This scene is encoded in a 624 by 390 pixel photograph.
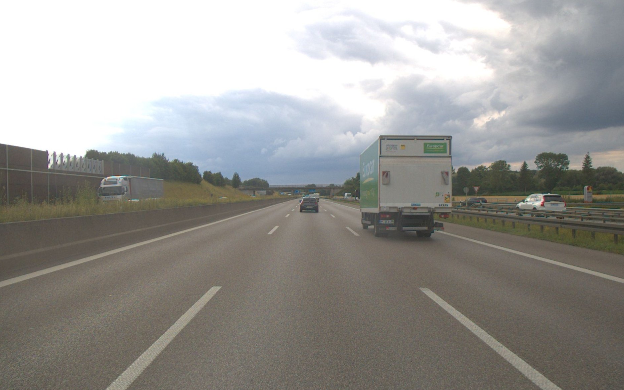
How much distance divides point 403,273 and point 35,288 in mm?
6594

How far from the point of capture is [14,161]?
193ft

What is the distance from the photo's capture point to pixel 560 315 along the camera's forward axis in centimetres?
696

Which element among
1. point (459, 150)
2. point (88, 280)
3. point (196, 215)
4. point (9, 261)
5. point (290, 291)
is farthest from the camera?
point (196, 215)

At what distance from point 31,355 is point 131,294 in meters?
3.18

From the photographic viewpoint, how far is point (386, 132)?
17338 millimetres

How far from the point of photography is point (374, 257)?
1343 centimetres

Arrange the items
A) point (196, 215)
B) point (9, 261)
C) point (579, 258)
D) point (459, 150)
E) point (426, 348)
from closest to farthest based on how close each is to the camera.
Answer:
point (426, 348) → point (9, 261) → point (579, 258) → point (459, 150) → point (196, 215)

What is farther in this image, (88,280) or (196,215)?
(196,215)

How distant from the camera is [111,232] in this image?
16211mm

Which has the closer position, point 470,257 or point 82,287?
point 82,287

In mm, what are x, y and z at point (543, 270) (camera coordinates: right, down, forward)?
(4850, 1502, 11215)

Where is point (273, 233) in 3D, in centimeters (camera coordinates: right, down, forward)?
(-149, 145, 2114)

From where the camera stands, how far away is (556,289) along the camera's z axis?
8866 millimetres

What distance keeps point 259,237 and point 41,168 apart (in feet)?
181

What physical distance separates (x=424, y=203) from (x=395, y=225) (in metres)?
2.25

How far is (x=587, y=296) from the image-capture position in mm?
8130

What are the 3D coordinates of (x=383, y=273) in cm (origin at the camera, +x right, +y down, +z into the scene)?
(143, 149, 1070)

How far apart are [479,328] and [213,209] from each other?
28.7 metres

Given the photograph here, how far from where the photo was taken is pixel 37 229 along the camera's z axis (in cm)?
1183

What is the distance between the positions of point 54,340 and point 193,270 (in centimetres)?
524

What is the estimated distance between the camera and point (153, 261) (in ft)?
40.0
